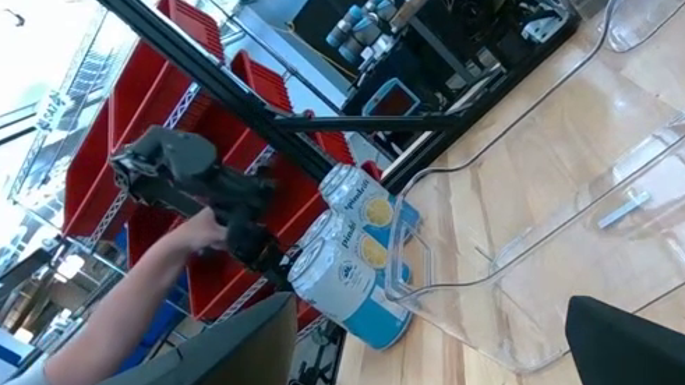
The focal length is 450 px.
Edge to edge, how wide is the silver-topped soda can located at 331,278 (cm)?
6.2 cm
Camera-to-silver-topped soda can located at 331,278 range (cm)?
42.5 cm
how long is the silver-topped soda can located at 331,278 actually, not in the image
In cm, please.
12.8 cm
